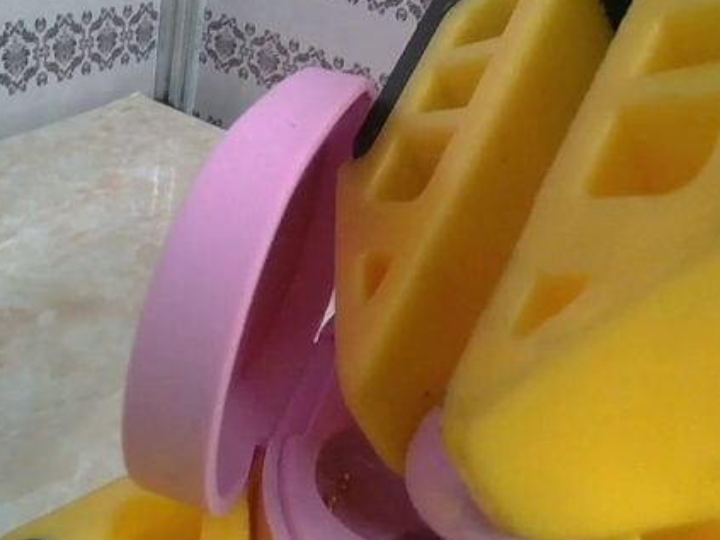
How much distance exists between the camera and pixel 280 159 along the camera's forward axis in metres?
0.063

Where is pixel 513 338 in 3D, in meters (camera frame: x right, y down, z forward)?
(0.012, 0.005, 0.052)

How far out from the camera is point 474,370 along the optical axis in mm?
54

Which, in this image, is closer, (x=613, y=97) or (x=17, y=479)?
(x=613, y=97)

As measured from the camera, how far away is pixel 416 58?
0.299 feet

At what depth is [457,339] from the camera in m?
0.069

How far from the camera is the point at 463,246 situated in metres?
0.069

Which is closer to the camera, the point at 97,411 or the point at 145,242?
the point at 97,411

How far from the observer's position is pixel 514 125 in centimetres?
7.3

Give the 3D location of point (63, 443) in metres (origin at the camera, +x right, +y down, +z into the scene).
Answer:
(-0.167, 0.098, 0.400)

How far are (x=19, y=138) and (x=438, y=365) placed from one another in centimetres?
70.4

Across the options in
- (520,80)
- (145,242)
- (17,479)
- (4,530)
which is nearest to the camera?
(520,80)

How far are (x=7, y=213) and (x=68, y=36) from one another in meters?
0.234

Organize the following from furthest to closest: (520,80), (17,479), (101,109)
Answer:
(101,109) → (17,479) → (520,80)

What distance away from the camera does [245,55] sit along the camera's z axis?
2.691 ft

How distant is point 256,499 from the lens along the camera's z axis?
7.2 centimetres

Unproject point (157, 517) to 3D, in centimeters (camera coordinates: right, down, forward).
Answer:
(-2.1, 2.5, 7.2)

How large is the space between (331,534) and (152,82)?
2.827 feet

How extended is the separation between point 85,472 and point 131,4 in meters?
0.561

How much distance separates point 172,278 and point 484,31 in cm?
5.3

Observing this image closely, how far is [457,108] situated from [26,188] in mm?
602

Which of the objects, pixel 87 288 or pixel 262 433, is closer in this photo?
pixel 262 433

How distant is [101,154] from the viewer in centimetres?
68.0
